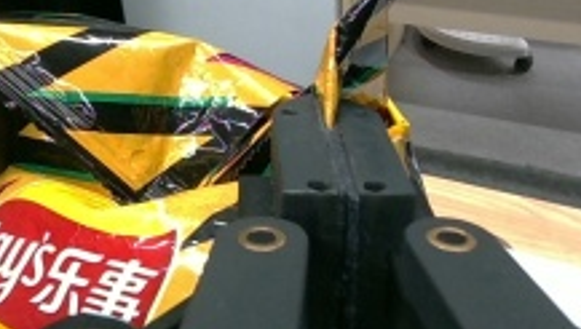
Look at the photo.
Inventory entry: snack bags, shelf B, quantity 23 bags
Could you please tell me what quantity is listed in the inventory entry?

23 bags.

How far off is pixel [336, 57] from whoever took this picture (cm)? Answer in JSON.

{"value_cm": 12.2}

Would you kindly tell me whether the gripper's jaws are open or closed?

Closed, pinching some packaging.

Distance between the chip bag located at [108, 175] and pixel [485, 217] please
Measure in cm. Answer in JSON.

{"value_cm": 44.1}

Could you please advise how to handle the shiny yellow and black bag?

Please grip it gently, avoiding crushing it.

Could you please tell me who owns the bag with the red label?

I'm sorry, but the photo can't show who owns it.

